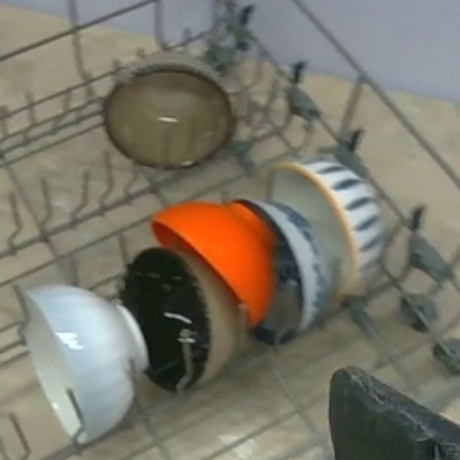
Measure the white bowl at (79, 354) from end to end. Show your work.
Real size ~ 10.4 cm
Edges: (65, 285), (113, 427)
Apparent size = sqrt((113 - 65)**2 + (427 - 285)**2) = 150 px
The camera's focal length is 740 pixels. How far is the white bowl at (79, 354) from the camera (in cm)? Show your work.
Depth = focal length * real size / apparent size = 740 * 10.4 / 150 = 51.3 cm
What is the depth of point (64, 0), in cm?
81.0
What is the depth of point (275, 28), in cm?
75.3
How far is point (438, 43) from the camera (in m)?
0.704
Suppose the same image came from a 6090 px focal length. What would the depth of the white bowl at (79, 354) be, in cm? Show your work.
Depth = focal length * real size / apparent size = 6090 * 10.4 / 150 = 422.2 cm
